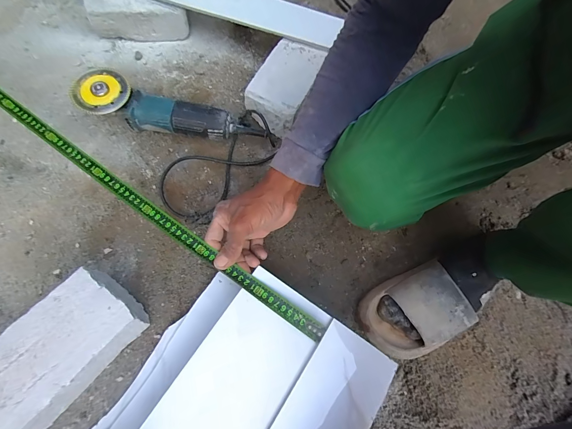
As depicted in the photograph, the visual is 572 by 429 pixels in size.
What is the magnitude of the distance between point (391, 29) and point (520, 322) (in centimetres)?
51.2

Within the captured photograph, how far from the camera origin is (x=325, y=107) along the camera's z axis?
1.226 feet

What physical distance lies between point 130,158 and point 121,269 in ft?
0.720

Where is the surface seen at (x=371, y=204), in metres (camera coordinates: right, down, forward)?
(0.101, -0.011, 0.344)

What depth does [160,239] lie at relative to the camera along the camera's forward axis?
1.646 feet

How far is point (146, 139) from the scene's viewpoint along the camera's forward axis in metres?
0.584

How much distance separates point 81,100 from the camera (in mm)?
509

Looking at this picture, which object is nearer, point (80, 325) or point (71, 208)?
point (80, 325)

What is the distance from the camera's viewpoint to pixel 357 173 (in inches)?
13.35

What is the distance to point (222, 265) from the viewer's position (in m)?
0.395

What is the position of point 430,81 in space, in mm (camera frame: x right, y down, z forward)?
(175, -161, 354)

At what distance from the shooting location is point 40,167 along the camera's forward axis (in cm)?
54.3

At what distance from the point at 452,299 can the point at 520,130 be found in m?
0.244

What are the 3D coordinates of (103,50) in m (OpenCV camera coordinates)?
(-0.416, -0.374, 0.666)

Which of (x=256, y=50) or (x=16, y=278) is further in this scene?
(x=256, y=50)

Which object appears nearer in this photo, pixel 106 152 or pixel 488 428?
pixel 488 428

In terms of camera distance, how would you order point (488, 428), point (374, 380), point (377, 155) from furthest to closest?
point (488, 428), point (374, 380), point (377, 155)

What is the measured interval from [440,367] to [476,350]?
6.9cm

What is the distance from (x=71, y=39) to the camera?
665 millimetres

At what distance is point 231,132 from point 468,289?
1.604 feet

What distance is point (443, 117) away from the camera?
31.9 cm

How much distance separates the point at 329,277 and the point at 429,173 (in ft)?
0.816

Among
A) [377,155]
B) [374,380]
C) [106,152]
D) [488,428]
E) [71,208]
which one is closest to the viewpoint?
[377,155]
